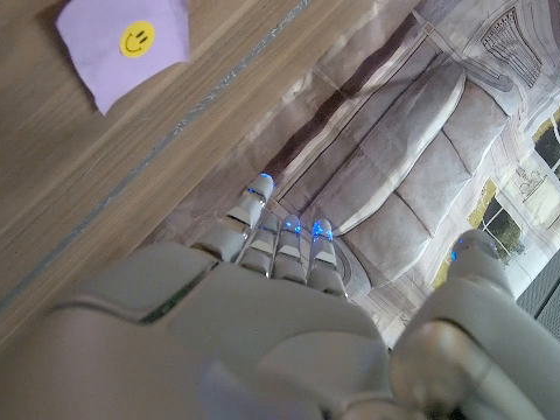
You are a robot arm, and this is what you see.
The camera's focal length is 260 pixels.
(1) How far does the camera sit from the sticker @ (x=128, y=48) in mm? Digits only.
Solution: 180
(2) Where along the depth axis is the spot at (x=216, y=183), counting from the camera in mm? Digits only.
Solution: 571
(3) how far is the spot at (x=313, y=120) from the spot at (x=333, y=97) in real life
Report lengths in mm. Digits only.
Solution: 69
